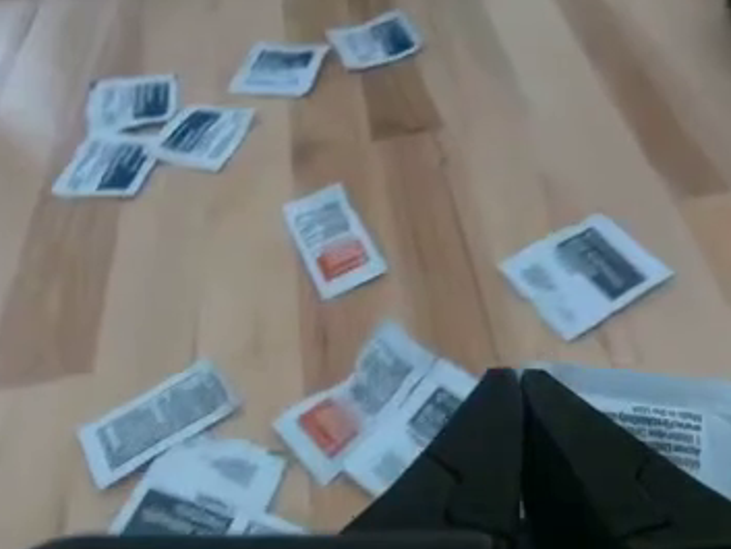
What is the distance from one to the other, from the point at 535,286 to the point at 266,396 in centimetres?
11.8

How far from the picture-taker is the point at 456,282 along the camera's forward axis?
28.9 centimetres

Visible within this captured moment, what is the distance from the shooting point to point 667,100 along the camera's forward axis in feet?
1.130

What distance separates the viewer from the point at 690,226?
286 mm

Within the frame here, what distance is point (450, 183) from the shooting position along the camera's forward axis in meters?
0.331

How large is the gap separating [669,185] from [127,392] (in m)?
0.255

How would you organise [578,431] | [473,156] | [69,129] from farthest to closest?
1. [69,129]
2. [473,156]
3. [578,431]

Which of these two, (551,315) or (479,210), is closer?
(551,315)

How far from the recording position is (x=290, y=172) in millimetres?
355

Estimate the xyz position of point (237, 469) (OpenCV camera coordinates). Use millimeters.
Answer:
(-45, 70, 250)

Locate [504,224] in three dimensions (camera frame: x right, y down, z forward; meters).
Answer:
(0.065, -0.023, 0.307)

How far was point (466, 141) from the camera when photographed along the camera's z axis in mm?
349

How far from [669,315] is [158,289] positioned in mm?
223

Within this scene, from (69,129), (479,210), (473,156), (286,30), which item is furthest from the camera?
(286,30)

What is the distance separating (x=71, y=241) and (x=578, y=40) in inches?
11.83

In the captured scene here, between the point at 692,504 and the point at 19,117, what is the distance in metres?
0.452

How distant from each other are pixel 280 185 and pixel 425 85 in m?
0.105

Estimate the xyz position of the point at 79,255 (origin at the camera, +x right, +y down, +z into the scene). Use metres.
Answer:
(-0.135, -0.009, 0.342)

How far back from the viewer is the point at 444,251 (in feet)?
0.991

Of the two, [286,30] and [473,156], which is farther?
[286,30]

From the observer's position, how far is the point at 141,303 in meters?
0.314

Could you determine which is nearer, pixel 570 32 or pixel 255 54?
pixel 570 32

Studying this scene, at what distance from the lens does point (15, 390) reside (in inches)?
11.59
